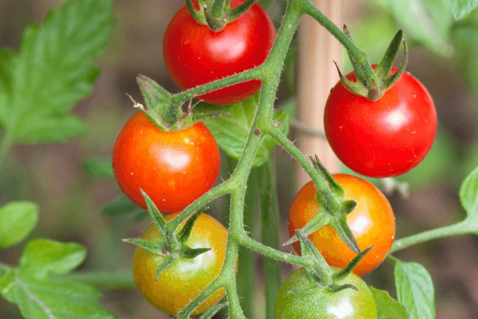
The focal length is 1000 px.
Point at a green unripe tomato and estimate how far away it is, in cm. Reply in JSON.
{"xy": [324, 317], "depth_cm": 21.8}
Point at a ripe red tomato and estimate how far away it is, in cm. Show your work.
Location: (218, 50)
Edges: (166, 64), (275, 35)
Apparent size = √((275 − 166)² + (64 − 35)²) = 113 px
Actual size ≈ 2.7 cm
Depth = focal length × actual size / apparent size = 1000 × 2.7 / 113 = 23.9 cm
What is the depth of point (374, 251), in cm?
23.7
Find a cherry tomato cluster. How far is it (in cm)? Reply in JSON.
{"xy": [297, 300], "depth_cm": 22.1}
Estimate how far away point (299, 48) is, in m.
0.276
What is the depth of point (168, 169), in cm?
23.1
